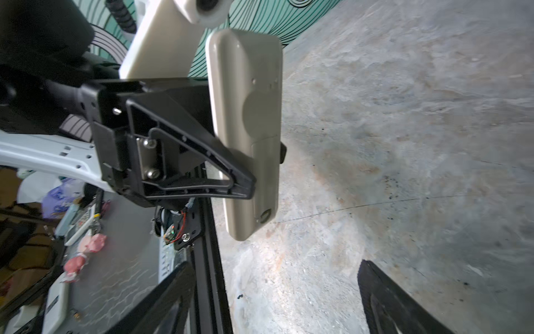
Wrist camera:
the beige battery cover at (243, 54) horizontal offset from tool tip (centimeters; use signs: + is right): -1.4
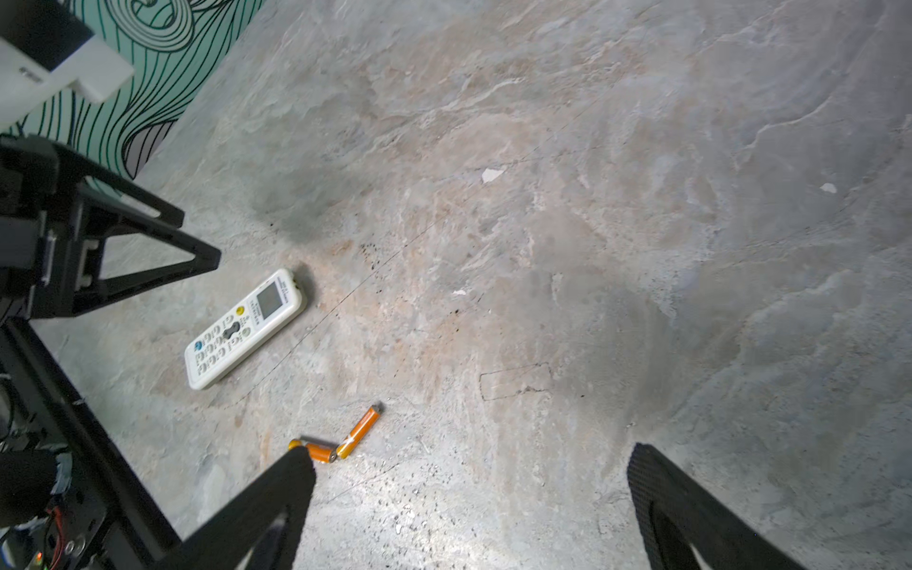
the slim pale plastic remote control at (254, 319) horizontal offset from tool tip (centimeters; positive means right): -20.1
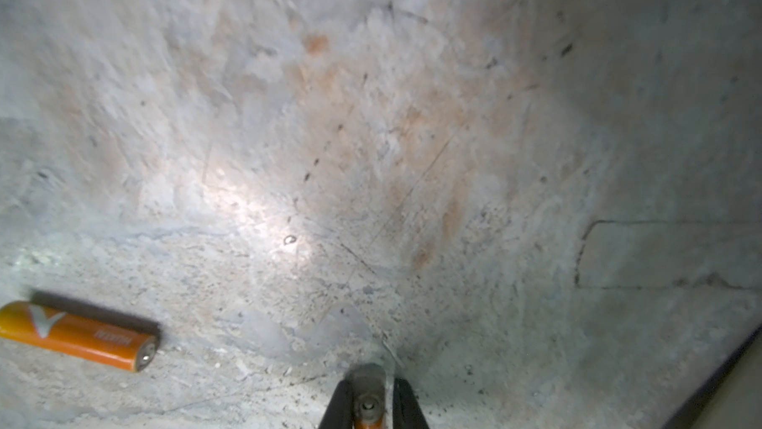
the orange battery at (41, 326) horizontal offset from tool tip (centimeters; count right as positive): -9.5
